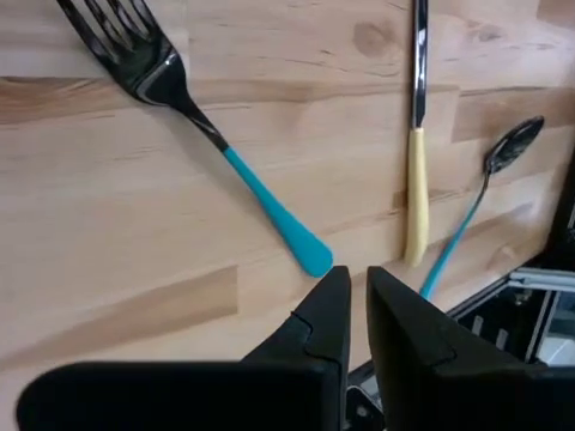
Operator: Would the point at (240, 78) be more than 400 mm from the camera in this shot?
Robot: no
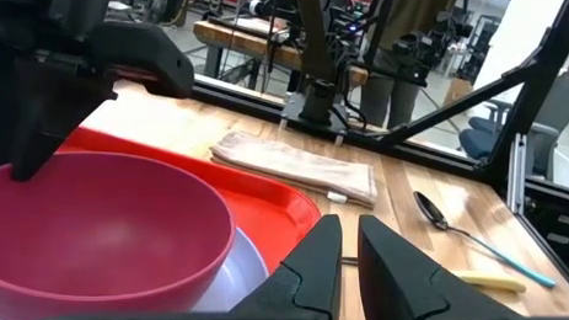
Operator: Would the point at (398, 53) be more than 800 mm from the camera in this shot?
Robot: yes
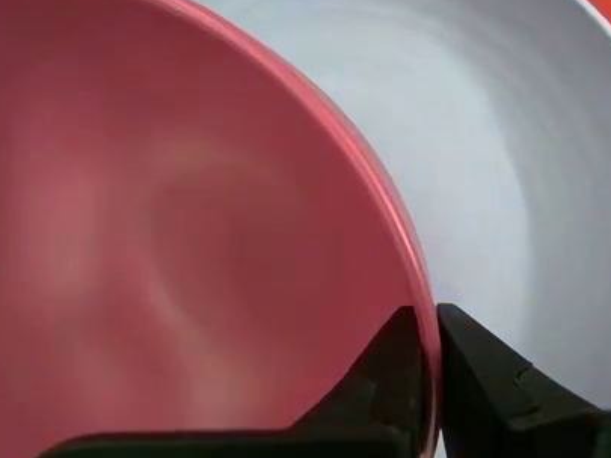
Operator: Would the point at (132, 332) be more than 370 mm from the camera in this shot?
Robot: no
